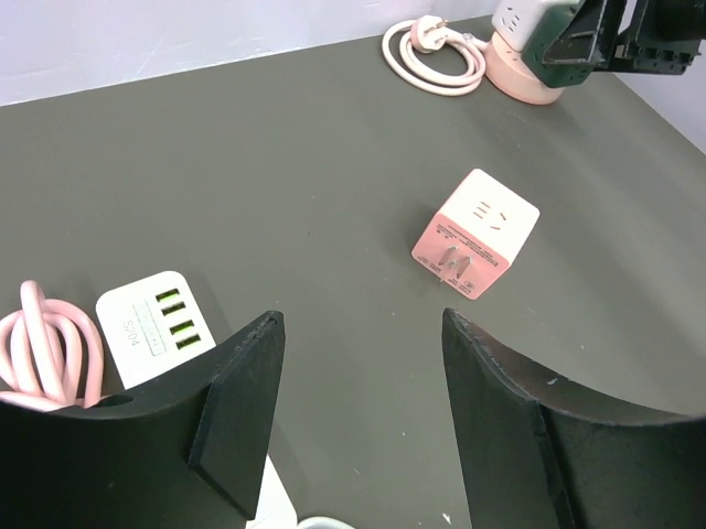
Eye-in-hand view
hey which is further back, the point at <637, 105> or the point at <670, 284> The point at <637, 105>.
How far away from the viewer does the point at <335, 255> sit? 32.1 centimeters.
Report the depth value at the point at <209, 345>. 23.8 centimeters.
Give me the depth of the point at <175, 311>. 24.3 centimeters.
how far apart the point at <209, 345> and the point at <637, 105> 57.2 centimeters.
